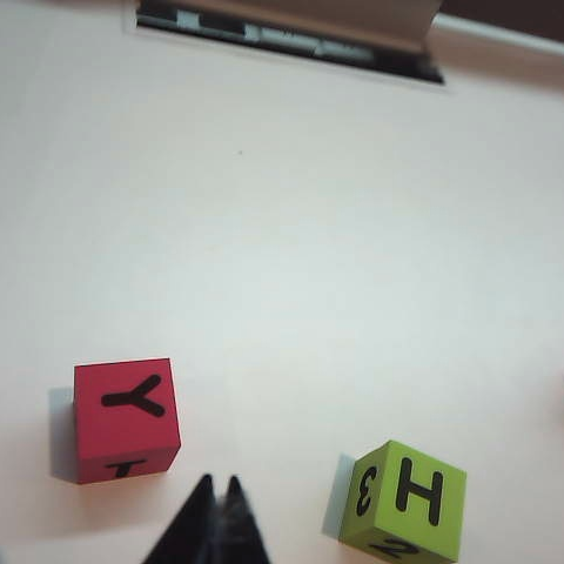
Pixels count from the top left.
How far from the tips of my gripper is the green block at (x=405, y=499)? About 9.2 in.
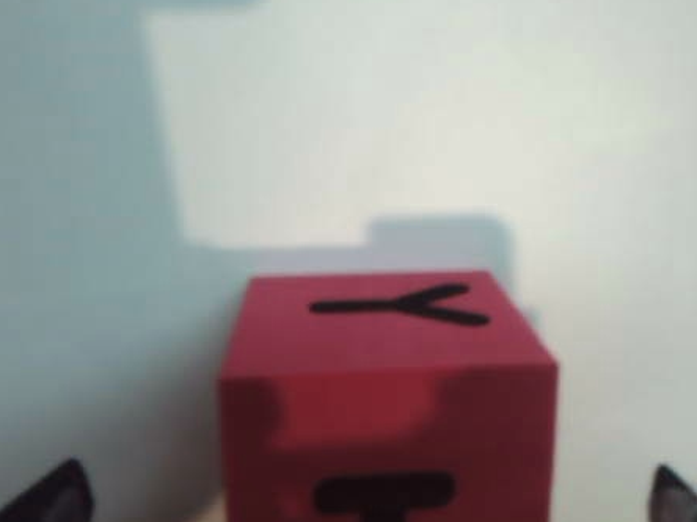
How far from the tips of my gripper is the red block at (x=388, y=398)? About 0.5 in.
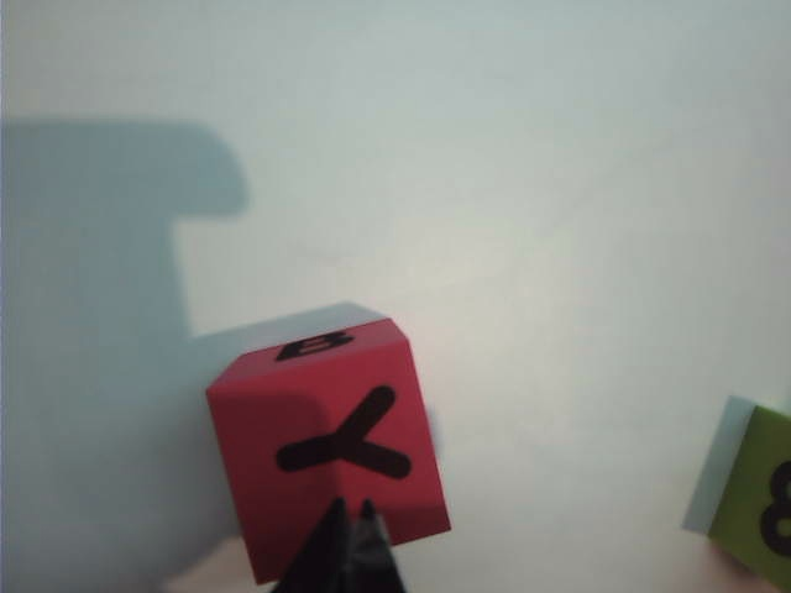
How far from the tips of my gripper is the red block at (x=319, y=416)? About 1.7 in.
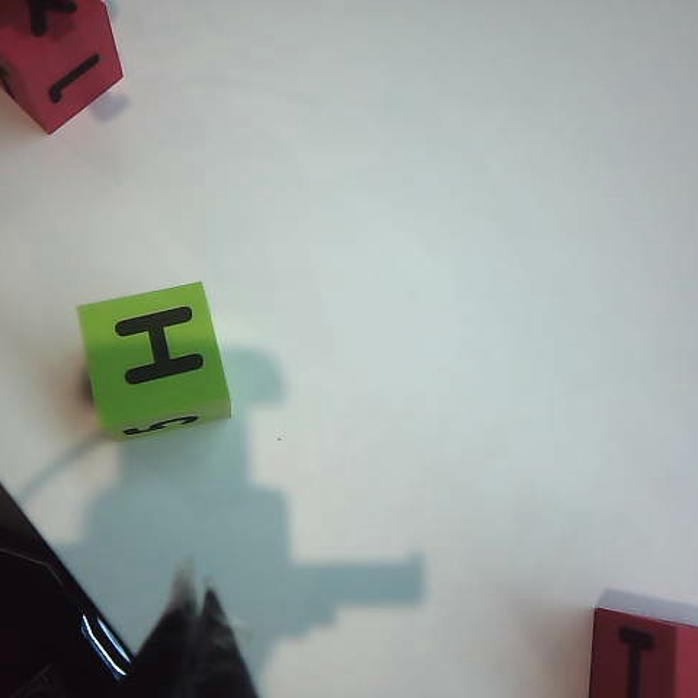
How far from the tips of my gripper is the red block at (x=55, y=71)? About 10.9 in.
